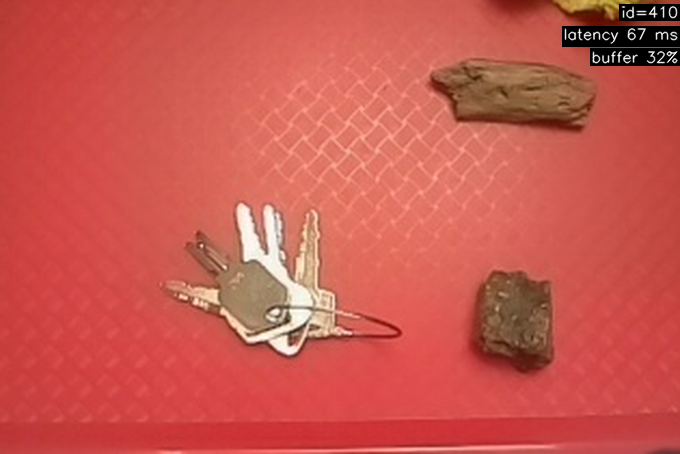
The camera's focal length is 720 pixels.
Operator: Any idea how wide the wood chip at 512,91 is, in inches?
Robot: Approximately 1.0 inches.
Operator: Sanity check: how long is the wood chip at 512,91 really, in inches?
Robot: Approximately 2.7 inches.
